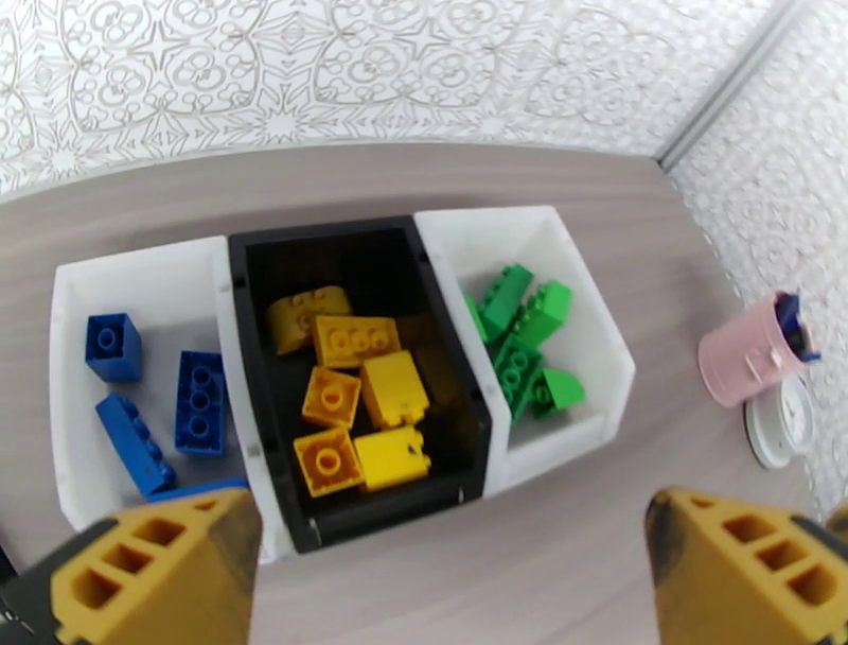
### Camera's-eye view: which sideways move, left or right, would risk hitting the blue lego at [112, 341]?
left

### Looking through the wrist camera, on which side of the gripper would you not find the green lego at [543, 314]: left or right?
left

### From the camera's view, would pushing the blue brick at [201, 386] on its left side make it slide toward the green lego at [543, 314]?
yes

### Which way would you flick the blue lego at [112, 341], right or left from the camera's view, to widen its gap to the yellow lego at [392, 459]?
left

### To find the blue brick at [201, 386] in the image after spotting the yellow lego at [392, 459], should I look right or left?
left

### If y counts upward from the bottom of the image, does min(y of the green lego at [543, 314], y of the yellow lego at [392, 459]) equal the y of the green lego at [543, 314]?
no

